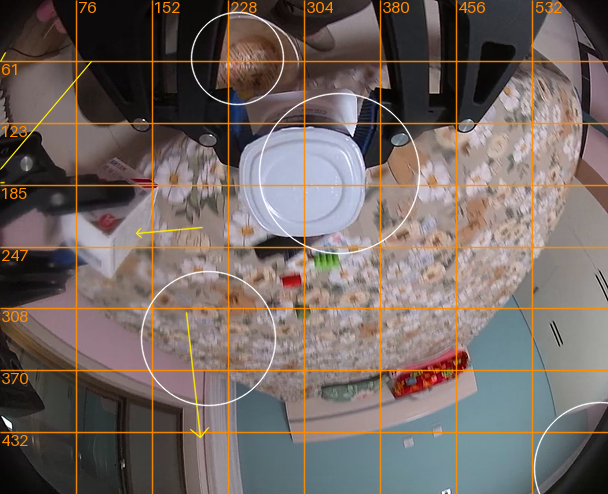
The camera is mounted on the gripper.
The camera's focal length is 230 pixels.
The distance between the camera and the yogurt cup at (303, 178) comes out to 79 millimetres.
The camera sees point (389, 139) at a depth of 74 millimetres.
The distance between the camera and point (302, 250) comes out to 400 millimetres.
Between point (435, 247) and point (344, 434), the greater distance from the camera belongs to point (344, 434).
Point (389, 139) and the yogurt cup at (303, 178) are 35 millimetres apart.
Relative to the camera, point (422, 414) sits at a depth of 1415 millimetres.
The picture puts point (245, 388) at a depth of 2019 millimetres.
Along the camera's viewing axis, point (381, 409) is 1561 millimetres out.
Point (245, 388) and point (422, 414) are 1748 millimetres apart.
